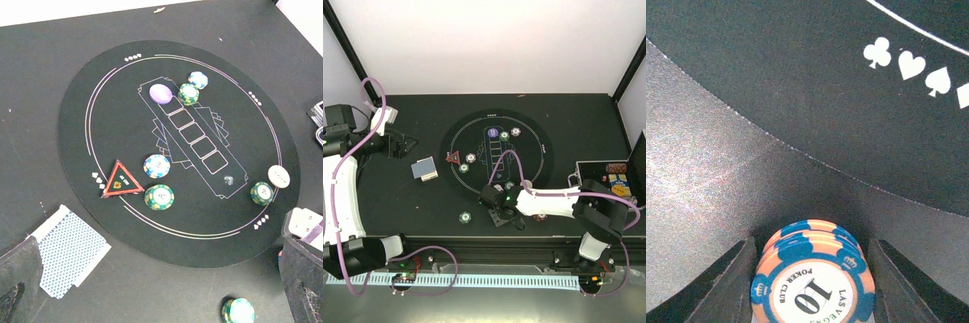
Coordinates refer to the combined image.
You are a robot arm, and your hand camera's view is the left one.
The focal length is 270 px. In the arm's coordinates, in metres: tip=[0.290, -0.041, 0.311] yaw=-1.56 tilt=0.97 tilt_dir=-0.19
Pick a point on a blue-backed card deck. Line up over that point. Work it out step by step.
Blue-backed card deck: pixel (67, 250)
Spot straight below the gripper: (99, 289)
Offset right in the image ≈ -0.048 m
Offset up in the image ≈ 0.043 m
Image right, in the arm's axes = (cos(yaw), sin(yaw)) = (cos(-1.56), sin(-1.56)) = (0.011, -1.000)
Image up, in the arm's axes = (-sin(yaw), cos(yaw)) = (1.000, 0.011)
Move = offset right × image right + offset up × image up = -0.048 × (0.011, -1.000) + 0.043 × (1.000, 0.011) = (0.042, 0.048) m
Target = tip + move = (0.290, -0.041) + (0.042, 0.048) = (0.332, 0.007) m
Distance to move = √(0.042² + 0.048²) = 0.064 m
Already lined up (within 0.02 m)? 0.064 ≥ 0.02, so no
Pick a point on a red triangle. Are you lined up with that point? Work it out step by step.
Red triangle: pixel (120, 179)
Spot straight below the gripper: (99, 289)
Offset right in the image ≈ 0.015 m
Offset up in the image ≈ 0.158 m
Image right, in the arm's axes = (cos(yaw), sin(yaw)) = (cos(-1.56), sin(-1.56)) = (0.011, -1.000)
Image up, in the arm's axes = (-sin(yaw), cos(yaw)) = (1.000, 0.011)
Move = offset right × image right + offset up × image up = 0.015 × (0.011, -1.000) + 0.158 × (1.000, 0.011) = (0.158, -0.013) m
Target = tip + move = (0.290, -0.041) + (0.158, -0.013) = (0.448, -0.054) m
Distance to move = √(0.158² + (-0.013)²) = 0.159 m
Lined up (within 0.02 m)? 0.159 ≥ 0.02, so no
